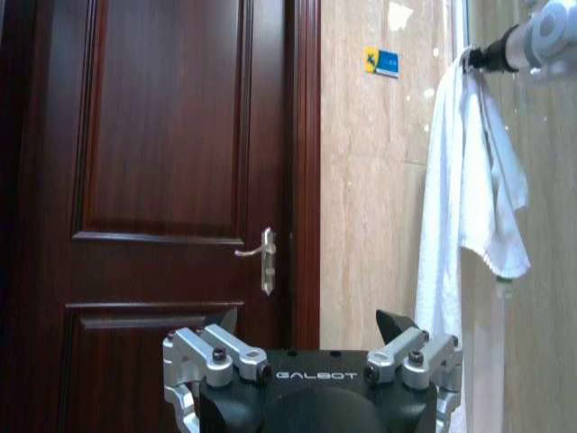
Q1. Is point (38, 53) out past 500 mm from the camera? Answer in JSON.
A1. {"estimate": true}

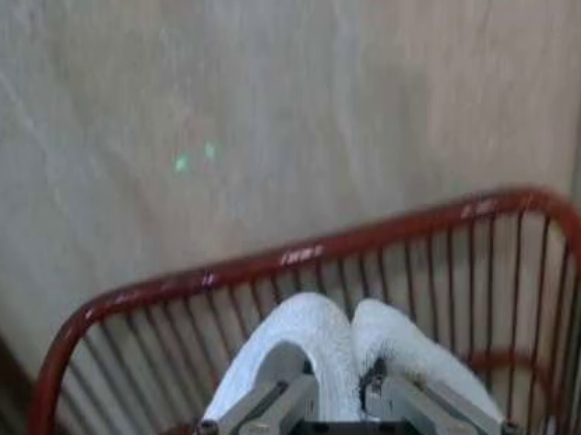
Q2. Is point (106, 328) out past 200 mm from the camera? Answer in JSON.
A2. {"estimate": true}

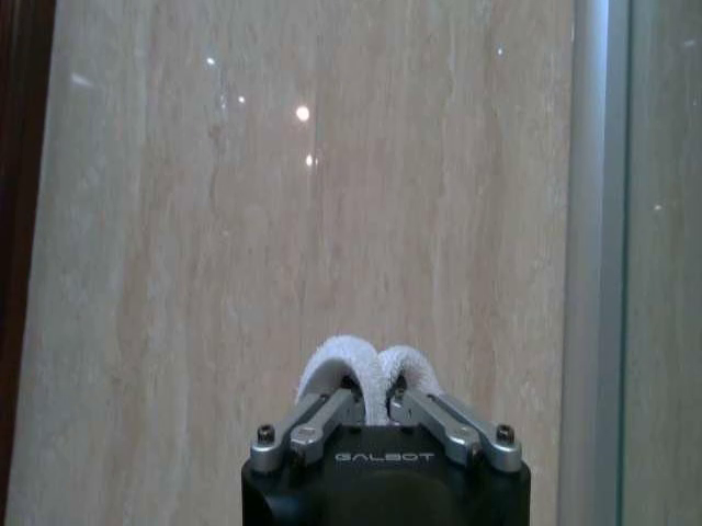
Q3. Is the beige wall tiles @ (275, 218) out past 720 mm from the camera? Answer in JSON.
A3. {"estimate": false}

